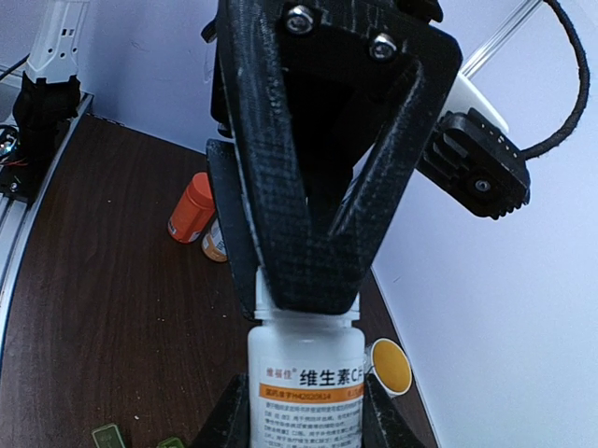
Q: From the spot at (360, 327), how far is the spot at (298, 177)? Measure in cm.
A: roughly 59.3 cm
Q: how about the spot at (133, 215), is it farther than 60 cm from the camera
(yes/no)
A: no
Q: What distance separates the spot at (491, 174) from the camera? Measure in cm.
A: roughly 11.8 cm
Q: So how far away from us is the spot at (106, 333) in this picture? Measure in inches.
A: roughly 12.0 in
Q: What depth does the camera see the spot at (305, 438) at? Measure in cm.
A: roughly 6.1 cm
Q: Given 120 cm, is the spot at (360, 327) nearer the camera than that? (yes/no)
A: yes
